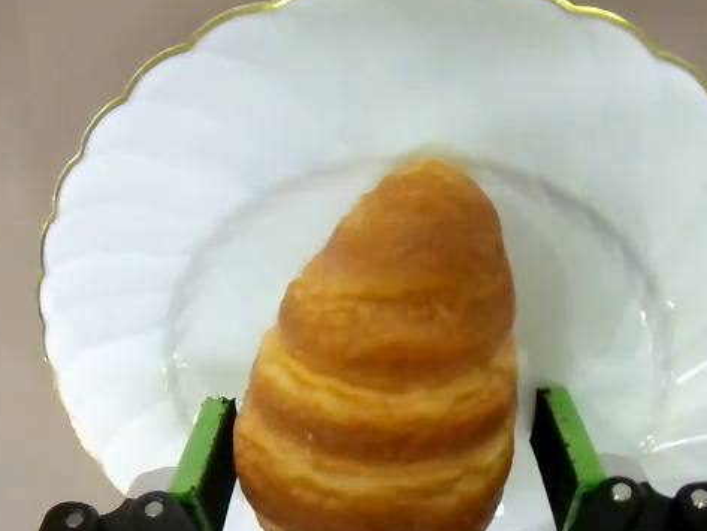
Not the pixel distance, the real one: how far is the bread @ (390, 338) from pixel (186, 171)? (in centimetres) 6 cm.
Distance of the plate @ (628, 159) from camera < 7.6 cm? Nope.
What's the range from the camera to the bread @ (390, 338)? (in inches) 4 in.
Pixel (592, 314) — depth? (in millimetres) 123 mm.
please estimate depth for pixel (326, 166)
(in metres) 0.11 m.
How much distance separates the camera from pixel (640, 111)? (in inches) 4 in.
